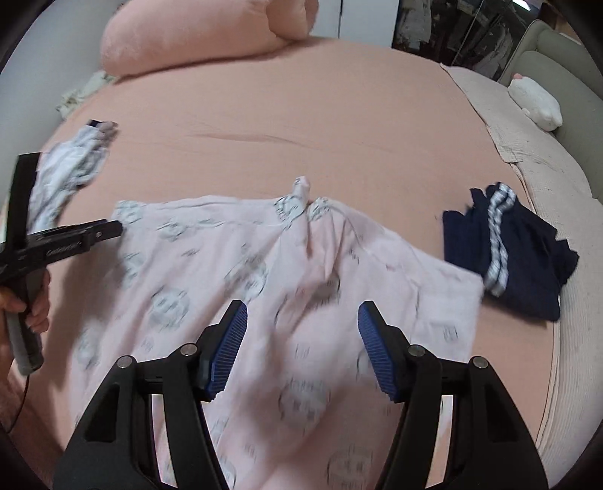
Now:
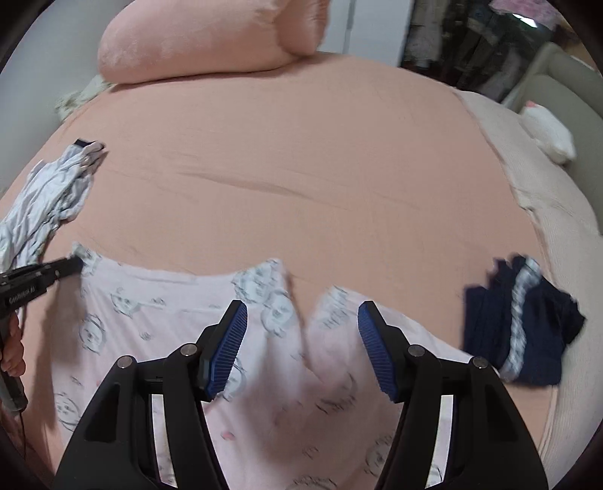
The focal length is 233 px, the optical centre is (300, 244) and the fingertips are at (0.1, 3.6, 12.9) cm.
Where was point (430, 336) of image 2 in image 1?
[410, 246]
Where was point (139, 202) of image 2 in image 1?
[154, 161]
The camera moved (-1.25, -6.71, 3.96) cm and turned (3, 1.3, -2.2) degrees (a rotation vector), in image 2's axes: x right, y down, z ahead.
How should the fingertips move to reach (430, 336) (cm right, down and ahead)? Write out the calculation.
Same point in image 1: (410, 246)
Lens distortion: too large to triangulate
Depth by eye ≈ 17.7 cm
Right of the camera ≈ 11.9 cm
Down from the camera ≈ 8.4 cm
From the fingertips = (right, down, depth) - fingertips = (11.9, 8.4, 17.7) - (0.1, 3.6, 12.9) = (11.8, 4.8, 4.8) cm
Would the fingertips close on that exact spot? no
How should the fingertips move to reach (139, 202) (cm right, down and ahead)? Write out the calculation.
Same point in image 1: (154, 161)
Lens distortion: too large to triangulate
Depth by eye ≈ 25.1 cm
Right of the camera ≈ -21.5 cm
Down from the camera ≈ -5.6 cm
From the fingertips = (right, down, depth) - fingertips = (-21.5, -5.6, 25.1) - (0.1, 3.6, 12.9) = (-21.6, -9.2, 12.2) cm
Would the fingertips close on that exact spot? no
